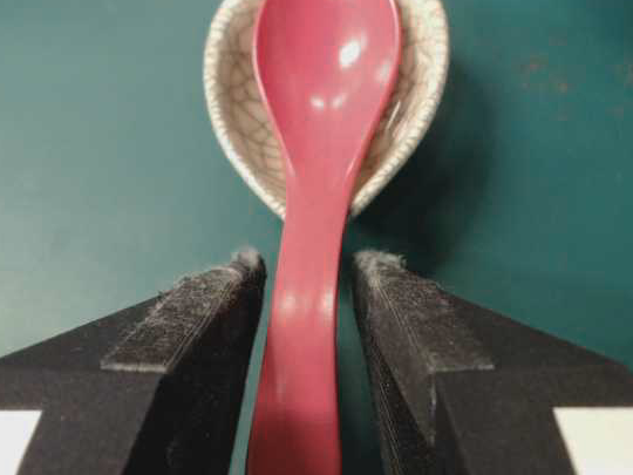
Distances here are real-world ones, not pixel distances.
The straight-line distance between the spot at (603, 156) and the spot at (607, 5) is 5.3 cm.
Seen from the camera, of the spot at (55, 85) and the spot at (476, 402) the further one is the spot at (55, 85).
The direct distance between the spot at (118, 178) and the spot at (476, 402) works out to 13.9 cm.
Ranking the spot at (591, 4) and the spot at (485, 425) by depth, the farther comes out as the spot at (591, 4).
